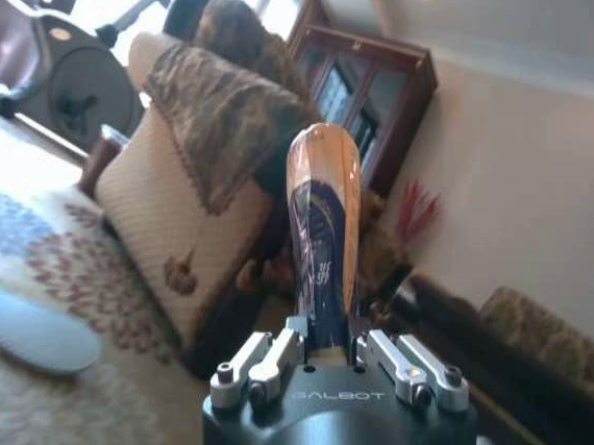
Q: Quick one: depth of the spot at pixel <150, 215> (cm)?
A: about 122cm
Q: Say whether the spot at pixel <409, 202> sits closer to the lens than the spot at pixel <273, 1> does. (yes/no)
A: yes
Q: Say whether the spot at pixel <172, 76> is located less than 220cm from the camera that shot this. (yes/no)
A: yes
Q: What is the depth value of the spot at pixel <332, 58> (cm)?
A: about 364cm
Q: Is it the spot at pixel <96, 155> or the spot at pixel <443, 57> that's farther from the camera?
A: the spot at pixel <443, 57>
